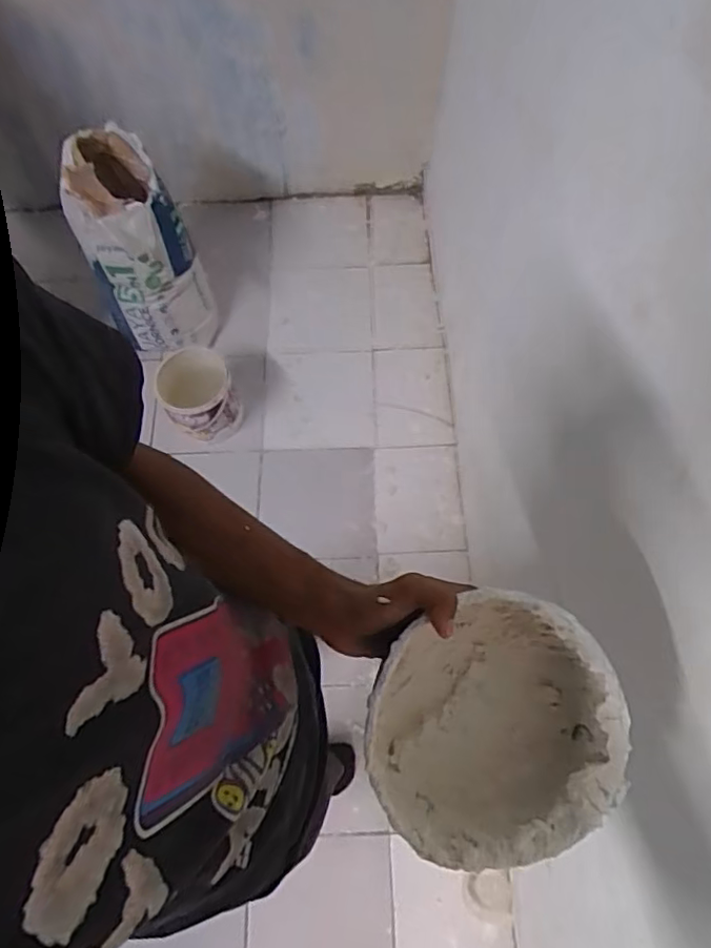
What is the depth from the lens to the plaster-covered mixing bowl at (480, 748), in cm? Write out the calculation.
Edges: (496, 590), (496, 870)
Physical size across the view ≈ 21.3 cm
Size in the image = 870 - 590 = 280 px
Focal length ≈ 600 px
Depth = focal length × physical size / size in the image = 600 × 21.3 / 280 = 45.6 cm
